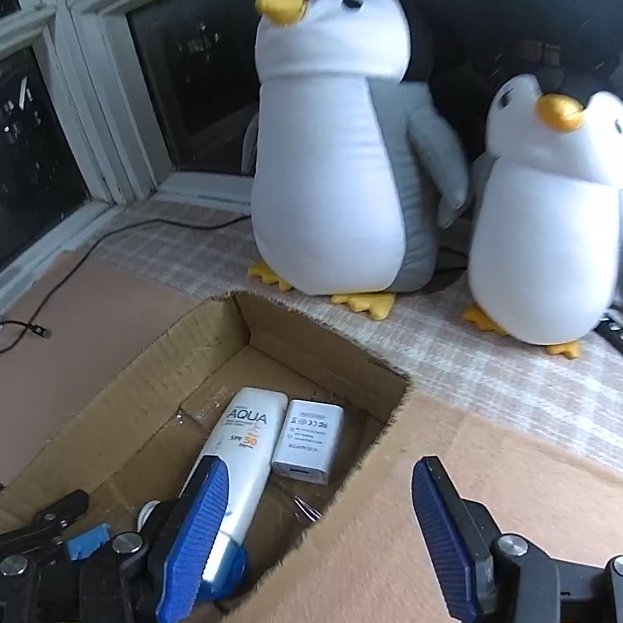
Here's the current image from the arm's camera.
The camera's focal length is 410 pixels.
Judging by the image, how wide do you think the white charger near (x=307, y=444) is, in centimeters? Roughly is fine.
Roughly 4 centimeters.
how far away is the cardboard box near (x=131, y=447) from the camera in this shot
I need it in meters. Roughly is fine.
0.28 meters, roughly.
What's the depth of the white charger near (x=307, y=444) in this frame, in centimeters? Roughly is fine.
About 24 centimeters.
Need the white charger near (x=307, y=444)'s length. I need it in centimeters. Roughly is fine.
It's 5 centimeters long.
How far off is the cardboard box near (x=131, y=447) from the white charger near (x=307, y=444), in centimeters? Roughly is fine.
Straight line: 14 centimeters.
